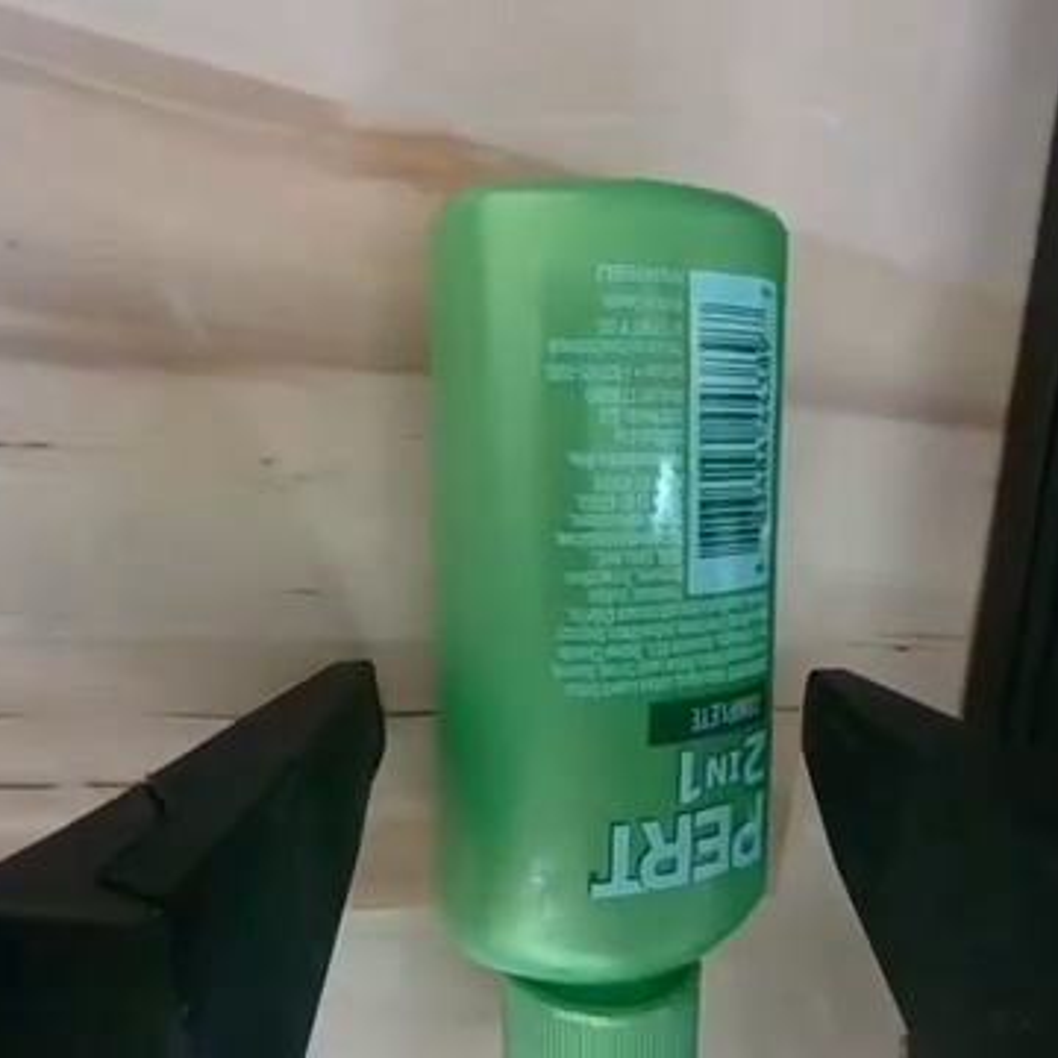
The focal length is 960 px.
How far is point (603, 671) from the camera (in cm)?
9.3
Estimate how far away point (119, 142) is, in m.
0.093
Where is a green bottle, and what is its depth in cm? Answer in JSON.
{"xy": [612, 589], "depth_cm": 9.3}
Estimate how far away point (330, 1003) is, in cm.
11.0
